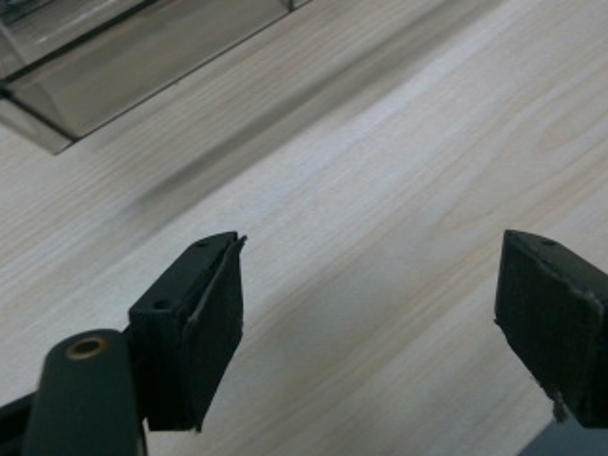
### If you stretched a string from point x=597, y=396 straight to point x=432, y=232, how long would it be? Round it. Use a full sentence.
The actual distance between point x=597, y=396 and point x=432, y=232 is close to 0.08 meters.

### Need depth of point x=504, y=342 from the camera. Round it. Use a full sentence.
The camera sees point x=504, y=342 at a depth of 0.13 meters.

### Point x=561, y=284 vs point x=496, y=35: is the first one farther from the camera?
nope

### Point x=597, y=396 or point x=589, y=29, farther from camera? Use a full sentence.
Of the pair point x=597, y=396 and point x=589, y=29, the one farther out is point x=589, y=29.

